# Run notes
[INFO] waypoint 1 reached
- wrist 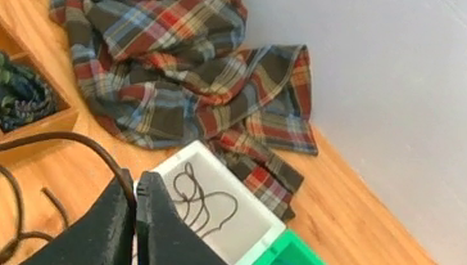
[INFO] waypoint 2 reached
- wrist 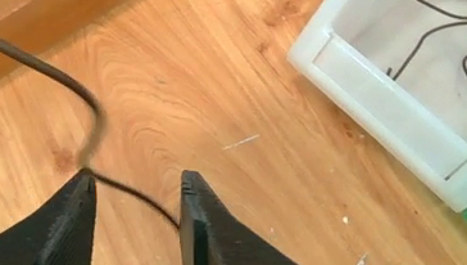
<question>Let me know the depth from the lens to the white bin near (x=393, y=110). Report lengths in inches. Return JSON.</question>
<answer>{"estimate_in": 11.5}</answer>
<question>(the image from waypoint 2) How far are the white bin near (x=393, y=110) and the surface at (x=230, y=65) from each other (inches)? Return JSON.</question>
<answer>{"estimate_in": 4.1}</answer>
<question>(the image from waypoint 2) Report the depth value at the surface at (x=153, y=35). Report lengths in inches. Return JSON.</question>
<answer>{"estimate_in": 13.9}</answer>
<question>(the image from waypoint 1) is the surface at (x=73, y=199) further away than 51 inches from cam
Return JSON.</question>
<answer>{"estimate": false}</answer>
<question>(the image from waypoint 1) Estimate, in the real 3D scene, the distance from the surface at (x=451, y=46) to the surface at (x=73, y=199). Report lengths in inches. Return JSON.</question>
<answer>{"estimate_in": 17.4}</answer>
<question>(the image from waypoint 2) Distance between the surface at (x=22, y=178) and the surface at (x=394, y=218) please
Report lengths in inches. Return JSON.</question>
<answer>{"estimate_in": 8.2}</answer>
